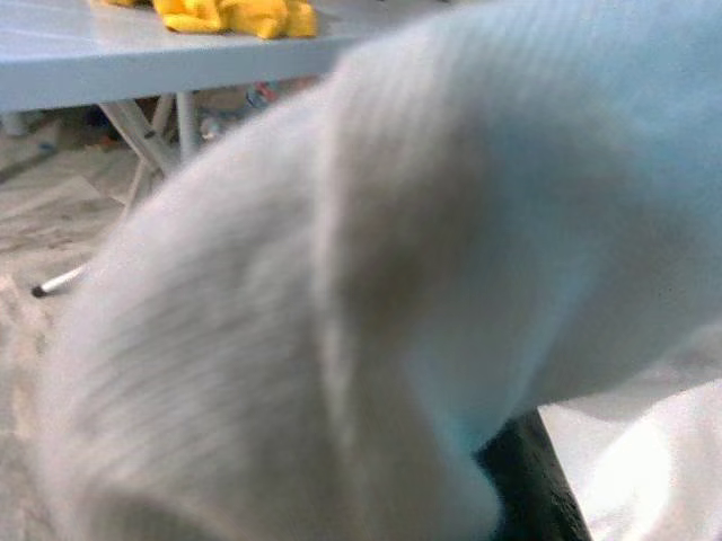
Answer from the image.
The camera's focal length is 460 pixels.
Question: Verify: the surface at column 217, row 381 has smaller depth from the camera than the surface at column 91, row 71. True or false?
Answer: true

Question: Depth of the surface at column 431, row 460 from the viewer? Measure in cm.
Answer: 5.6 centimetres.

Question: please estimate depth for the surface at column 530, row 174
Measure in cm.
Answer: The camera is 6.1 centimetres from the surface at column 530, row 174.

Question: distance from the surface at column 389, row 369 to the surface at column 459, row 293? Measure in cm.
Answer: I get 1.3 centimetres.

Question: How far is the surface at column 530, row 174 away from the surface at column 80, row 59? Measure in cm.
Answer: I get 48.2 centimetres.

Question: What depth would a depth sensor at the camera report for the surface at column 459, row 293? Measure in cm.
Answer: About 5.9 centimetres.

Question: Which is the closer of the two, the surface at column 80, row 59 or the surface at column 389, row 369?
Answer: That would be the surface at column 389, row 369.

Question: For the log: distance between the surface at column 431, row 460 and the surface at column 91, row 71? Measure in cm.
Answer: I get 49.4 centimetres.

